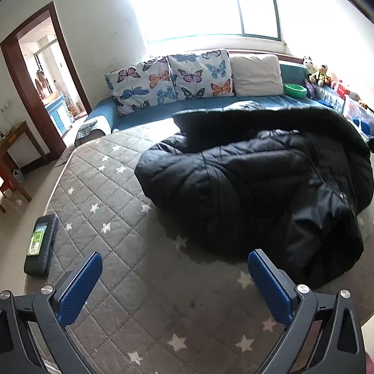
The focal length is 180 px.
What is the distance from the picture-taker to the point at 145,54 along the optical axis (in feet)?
4.17

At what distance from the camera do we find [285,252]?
0.18 m

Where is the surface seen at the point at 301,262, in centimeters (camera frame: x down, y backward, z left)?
(8.5, -16.3, -13.7)

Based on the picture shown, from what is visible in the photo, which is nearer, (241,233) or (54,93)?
(241,233)

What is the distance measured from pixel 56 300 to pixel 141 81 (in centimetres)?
157.0

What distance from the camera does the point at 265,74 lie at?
131.0 cm

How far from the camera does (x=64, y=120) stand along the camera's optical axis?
225.6 centimetres

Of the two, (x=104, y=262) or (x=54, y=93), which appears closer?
(x=104, y=262)

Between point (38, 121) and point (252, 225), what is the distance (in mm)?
2345

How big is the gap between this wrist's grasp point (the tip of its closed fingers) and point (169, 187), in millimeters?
125

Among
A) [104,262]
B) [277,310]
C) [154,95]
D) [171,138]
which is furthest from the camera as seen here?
[154,95]

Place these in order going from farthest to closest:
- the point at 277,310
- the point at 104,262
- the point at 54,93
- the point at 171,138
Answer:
the point at 54,93
the point at 171,138
the point at 104,262
the point at 277,310

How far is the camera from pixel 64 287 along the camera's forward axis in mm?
62

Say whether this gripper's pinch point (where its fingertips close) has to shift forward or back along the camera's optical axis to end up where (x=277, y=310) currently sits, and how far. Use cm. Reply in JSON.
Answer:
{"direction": "back", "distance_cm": 6.3}

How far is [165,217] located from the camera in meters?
0.33

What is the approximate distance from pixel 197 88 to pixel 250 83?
50.6 cm

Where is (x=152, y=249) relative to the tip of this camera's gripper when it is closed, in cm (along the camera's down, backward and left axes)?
(6.3, -16.2, 5.0)

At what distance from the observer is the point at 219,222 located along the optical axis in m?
0.22

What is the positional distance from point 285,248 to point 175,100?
4.960ft

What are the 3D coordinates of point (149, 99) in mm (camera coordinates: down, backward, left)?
(-758, -1361, 311)

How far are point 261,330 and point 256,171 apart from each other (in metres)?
0.23

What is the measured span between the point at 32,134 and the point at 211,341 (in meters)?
2.45

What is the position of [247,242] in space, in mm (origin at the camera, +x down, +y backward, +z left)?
(79, -238, -88)

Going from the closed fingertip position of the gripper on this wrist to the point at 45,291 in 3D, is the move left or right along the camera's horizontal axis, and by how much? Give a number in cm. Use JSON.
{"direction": "left", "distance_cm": 6.0}

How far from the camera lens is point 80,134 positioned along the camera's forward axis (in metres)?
0.98

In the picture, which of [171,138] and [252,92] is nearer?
[171,138]

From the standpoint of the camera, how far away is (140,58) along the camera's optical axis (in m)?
1.29
